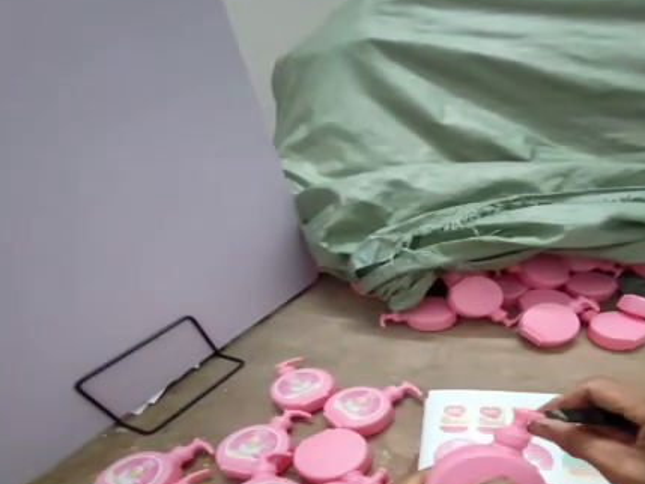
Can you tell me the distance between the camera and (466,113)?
667mm

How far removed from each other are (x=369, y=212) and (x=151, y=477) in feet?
1.431

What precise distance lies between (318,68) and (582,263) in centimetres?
48.6

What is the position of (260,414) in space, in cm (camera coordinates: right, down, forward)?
(-6.9, 23.8, 47.2)

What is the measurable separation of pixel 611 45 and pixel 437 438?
645mm

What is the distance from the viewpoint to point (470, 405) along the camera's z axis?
0.384 m

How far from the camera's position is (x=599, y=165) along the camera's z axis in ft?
1.847

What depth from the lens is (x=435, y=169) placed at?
0.612 m

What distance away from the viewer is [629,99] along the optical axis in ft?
1.980

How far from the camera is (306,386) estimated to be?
0.468 metres

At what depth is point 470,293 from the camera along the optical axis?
0.542m

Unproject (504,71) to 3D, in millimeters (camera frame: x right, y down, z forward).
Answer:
(235, -276, 662)

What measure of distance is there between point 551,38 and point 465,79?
0.115m

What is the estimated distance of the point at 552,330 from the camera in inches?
18.76

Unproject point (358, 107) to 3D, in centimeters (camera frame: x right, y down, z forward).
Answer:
(5.7, -22.4, 71.7)

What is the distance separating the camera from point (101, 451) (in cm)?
47.4
